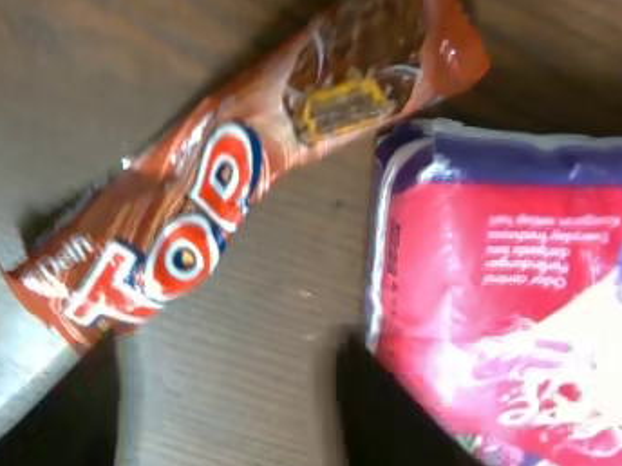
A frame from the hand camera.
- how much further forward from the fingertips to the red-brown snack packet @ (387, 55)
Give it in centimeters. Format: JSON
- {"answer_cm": 9.5}
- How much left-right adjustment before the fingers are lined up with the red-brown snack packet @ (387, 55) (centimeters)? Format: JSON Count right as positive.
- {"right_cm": 4.8}
